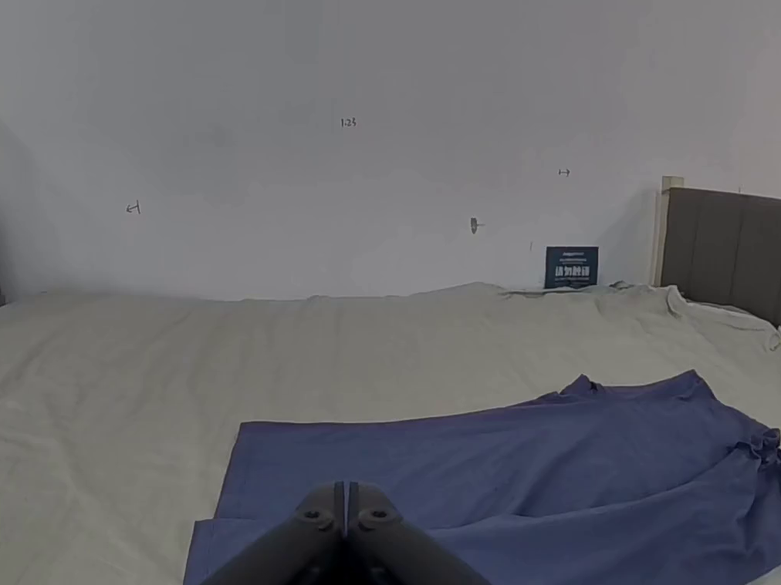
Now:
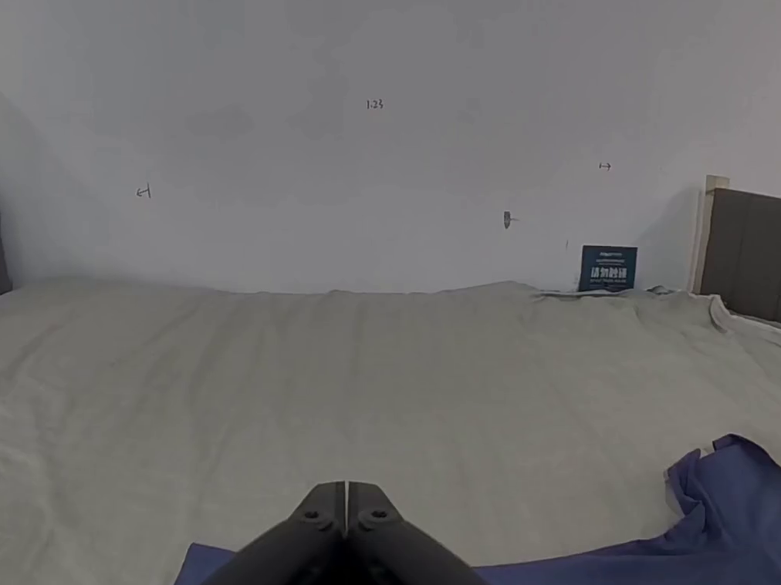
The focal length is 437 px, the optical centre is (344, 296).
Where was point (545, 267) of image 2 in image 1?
[511, 268]
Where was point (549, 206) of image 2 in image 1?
[513, 211]
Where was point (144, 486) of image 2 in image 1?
[157, 458]
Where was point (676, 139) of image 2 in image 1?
[632, 144]
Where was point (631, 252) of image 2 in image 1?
[593, 251]
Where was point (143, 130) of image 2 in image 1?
[133, 149]
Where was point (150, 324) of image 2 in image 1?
[146, 329]
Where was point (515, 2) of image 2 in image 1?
[478, 24]
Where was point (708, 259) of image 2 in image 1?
[666, 253]
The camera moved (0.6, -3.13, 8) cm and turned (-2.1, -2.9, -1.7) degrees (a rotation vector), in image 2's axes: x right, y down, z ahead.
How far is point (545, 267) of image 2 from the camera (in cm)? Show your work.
In image 1: (511, 268)
Lens distortion: too large to triangulate
Depth by eye ≈ 108.4 cm
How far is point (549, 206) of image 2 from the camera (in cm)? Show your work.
In image 1: (513, 211)
Lens distortion: too large to triangulate
Depth by eye ≈ 103.7 cm
